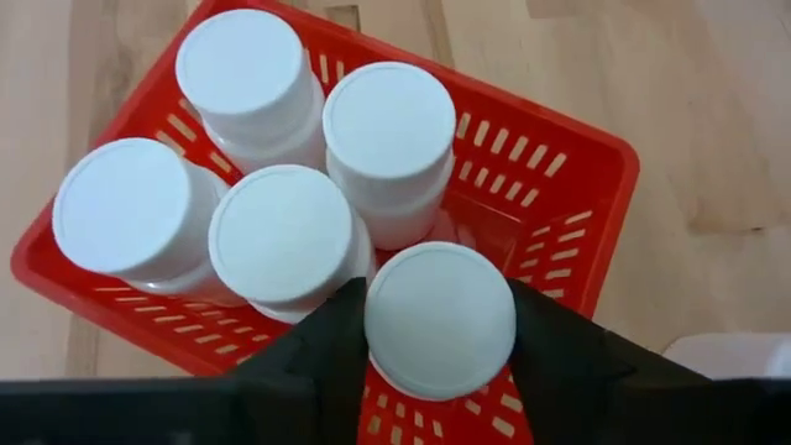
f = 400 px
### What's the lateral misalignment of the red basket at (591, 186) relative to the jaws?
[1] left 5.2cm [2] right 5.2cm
2

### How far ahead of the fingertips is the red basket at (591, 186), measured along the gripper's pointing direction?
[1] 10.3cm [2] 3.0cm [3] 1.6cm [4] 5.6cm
2

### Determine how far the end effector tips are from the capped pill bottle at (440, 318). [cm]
2.2cm

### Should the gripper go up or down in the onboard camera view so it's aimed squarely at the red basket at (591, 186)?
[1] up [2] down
1

